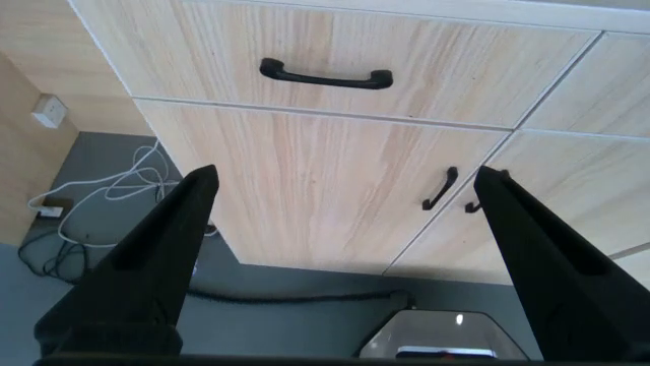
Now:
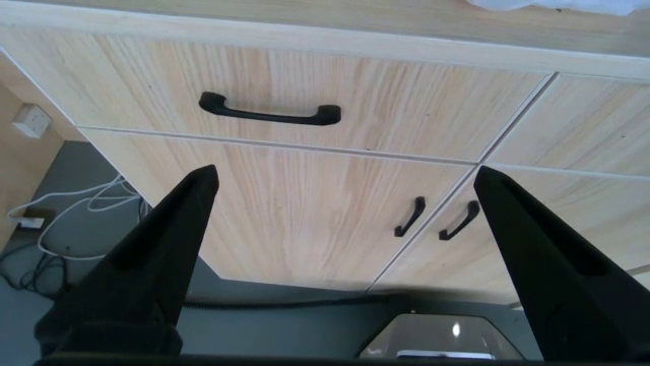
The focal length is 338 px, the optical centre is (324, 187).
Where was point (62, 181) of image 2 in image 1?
[79, 171]
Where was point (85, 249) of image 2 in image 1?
[105, 237]
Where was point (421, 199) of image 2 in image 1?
[454, 170]
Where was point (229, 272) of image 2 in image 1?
[249, 257]
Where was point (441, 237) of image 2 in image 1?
[467, 210]
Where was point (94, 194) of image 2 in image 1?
[112, 183]
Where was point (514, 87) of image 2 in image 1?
[560, 48]
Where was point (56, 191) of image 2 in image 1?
[75, 180]
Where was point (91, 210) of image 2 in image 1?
[109, 199]
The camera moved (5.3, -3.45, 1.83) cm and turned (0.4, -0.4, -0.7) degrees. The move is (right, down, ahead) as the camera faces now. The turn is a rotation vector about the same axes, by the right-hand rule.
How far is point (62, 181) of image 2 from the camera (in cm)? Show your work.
Same point in image 1: (79, 171)
Lens distortion: small
Corrected for the turn = (79, 171) rotated by (-0.4, 0.4, 0.7) degrees = (83, 170)
Disparity in x = 83 − 62 = 21 px
Pixels from centre = 83 − 324 = -241 px
Depth = (focal length × move right − pixels from centre × move ahead) / disparity = (338 × 5.3 − (-241) × 1.83) / 21 = (1791.4 − (-441.03)) / 21 = 2232.43 / 21 = 106.3 cm
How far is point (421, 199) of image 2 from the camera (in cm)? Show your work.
Same point in image 1: (454, 170)
Lens distortion: small
Corrected for the turn = (454, 170) rotated by (-0.4, 0.4, 0.7) degrees = (457, 174)
Disparity in x = 457 − 421 = 36 px
Pixels from centre = 457 − 324 = 133 px
Depth = (focal length × move right − pixels from centre × move ahead) / disparity = (338 × 5.3 − 133 × 1.83) / 36 = (1791.4 − 243.39) / 36 = 1548.01 / 36 = 43.0 cm
